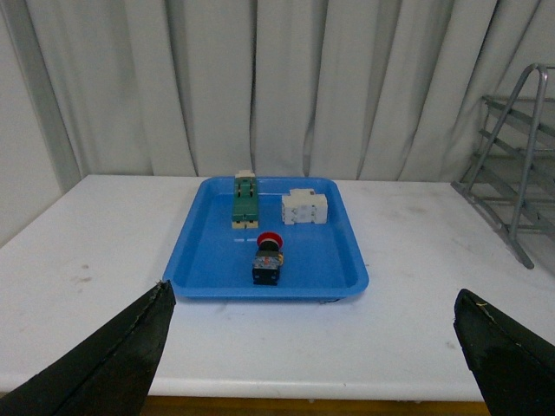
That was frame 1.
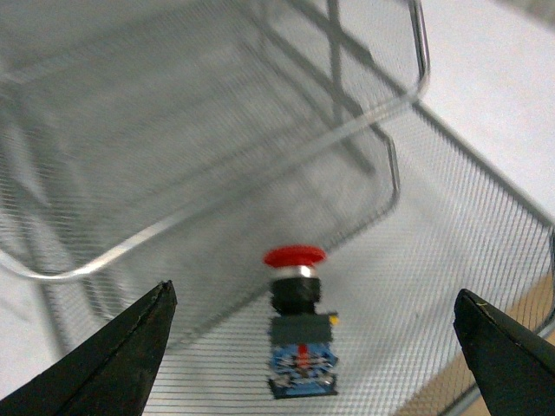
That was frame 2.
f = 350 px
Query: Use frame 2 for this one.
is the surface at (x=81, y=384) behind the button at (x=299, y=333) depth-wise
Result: No.
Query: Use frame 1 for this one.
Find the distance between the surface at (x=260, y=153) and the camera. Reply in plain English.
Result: Maybe 68.3 cm.
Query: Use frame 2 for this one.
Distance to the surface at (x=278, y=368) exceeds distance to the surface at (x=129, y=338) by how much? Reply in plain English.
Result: Estimated 9.8 cm.
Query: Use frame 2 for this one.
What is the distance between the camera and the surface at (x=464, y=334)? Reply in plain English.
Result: The surface at (x=464, y=334) sits about 9.5 cm away.
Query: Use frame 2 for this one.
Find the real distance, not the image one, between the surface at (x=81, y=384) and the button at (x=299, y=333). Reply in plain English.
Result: About 12.6 cm apart.
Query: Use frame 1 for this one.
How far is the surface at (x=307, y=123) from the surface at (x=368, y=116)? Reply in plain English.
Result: It comes to 12.3 cm.
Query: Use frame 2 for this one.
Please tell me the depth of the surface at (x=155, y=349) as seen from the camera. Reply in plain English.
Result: It's roughly 8.9 cm from the lens.
